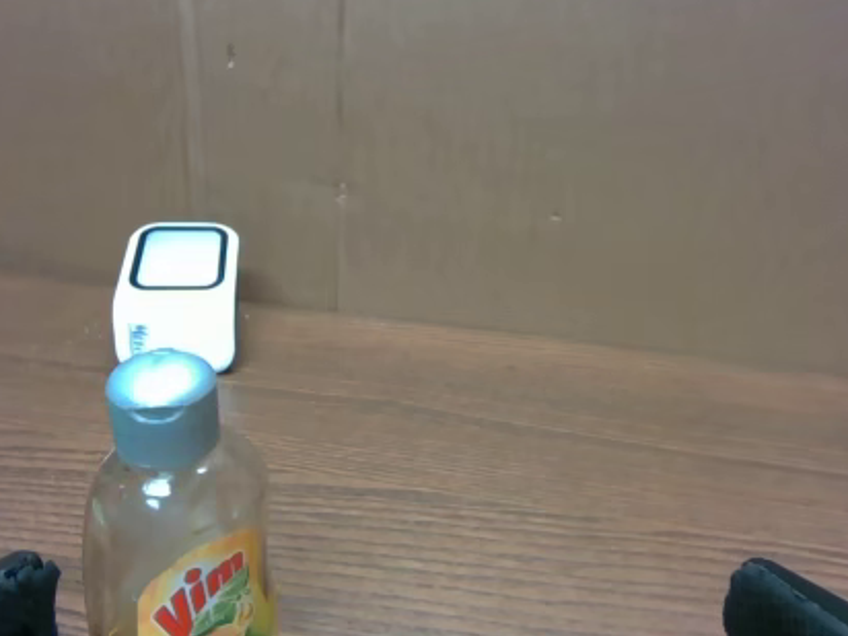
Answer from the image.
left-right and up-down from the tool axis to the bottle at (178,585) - 7 cm to the left; 8 cm down
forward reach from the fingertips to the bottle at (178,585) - 8 cm
